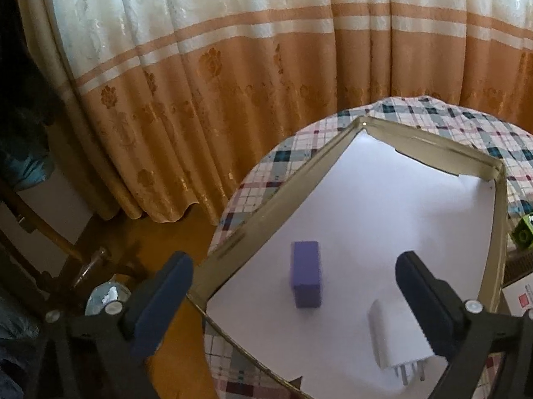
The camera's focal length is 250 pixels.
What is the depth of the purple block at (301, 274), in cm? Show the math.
Real size ≈ 1.9 cm
Edges: (291, 274), (320, 274)
Size in pixels = 320 - 291 = 29 px
Depth = focal length · real size / size in pixels = 250 · 1.9 / 29 = 16.4 cm
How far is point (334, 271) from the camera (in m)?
0.202
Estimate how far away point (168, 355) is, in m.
0.632
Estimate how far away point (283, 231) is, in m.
0.239
